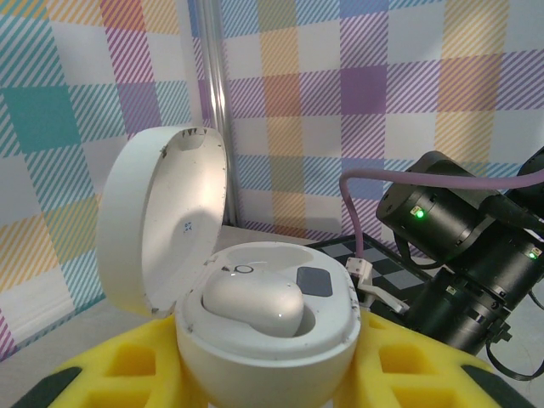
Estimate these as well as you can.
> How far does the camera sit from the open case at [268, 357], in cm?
5.4
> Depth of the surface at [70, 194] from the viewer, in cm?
52.7
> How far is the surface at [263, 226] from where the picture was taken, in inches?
34.2
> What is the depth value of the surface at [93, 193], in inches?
22.1
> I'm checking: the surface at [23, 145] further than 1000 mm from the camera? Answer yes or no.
No.
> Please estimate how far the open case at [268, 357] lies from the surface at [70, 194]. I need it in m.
0.569
